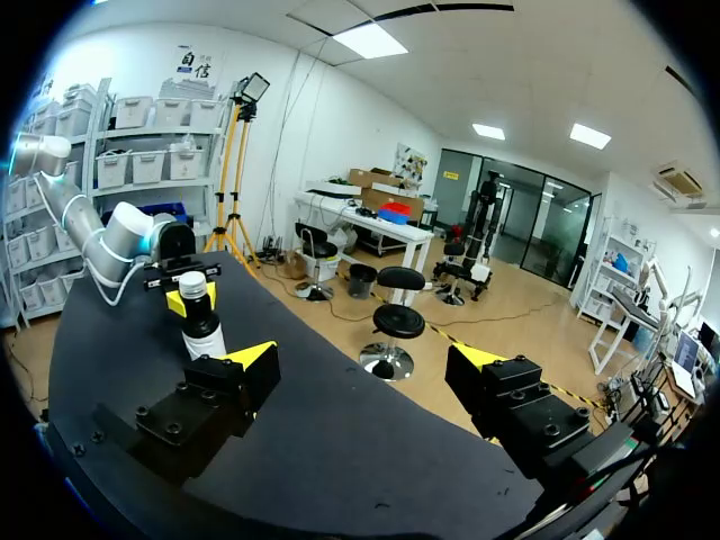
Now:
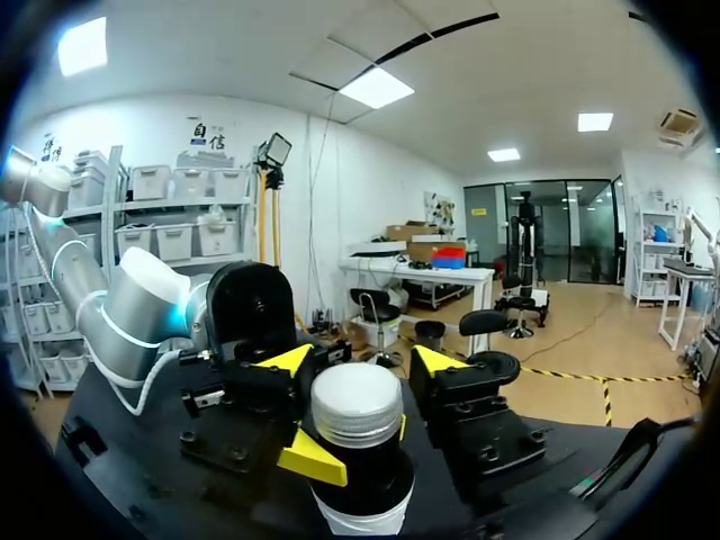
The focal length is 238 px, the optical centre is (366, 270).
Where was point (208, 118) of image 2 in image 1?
[199, 47]
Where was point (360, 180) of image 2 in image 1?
[335, 121]
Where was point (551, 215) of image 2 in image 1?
[523, 201]
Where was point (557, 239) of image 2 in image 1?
[522, 224]
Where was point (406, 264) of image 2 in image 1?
[354, 209]
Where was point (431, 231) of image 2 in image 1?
[393, 182]
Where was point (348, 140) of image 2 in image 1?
[332, 81]
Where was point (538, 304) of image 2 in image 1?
[475, 278]
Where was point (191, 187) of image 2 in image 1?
[169, 116]
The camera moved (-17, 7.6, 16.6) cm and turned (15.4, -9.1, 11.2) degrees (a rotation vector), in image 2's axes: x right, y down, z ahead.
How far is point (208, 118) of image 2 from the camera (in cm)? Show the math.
Same point in image 1: (199, 47)
Lens distortion: too large to triangulate
Depth ≈ 156.7 cm
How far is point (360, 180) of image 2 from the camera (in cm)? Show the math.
Same point in image 1: (335, 121)
Lens distortion: too large to triangulate
Depth ≈ 292.0 cm
